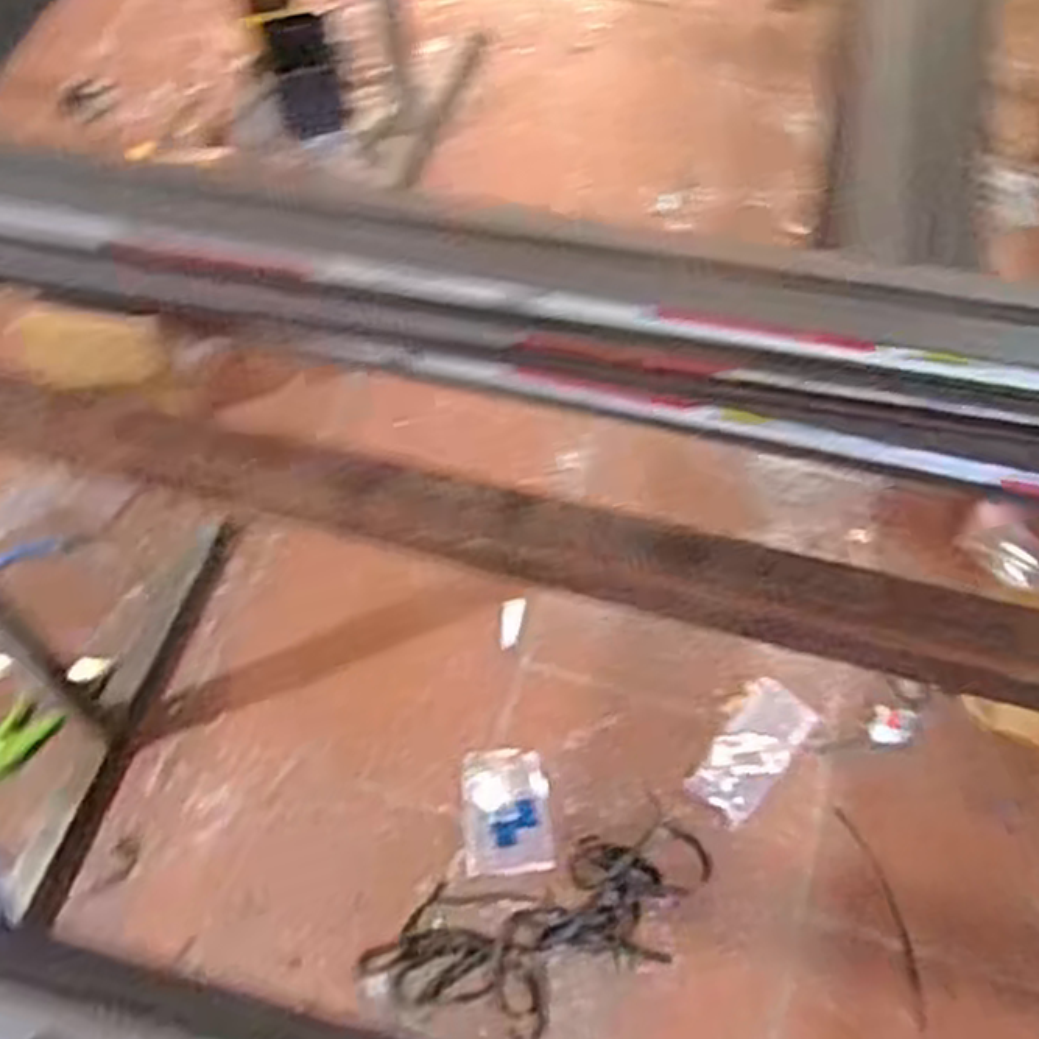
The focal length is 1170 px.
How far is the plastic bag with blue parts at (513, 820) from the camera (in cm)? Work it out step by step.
Endpoints: (510, 749), (510, 877)
Real span ≈ 15.7 cm
Span in the image = 877 - 749 = 128 px
Distance from the camera = focal length * real span / span in the image = 1170 * 15.7 / 128 = 143.5 cm
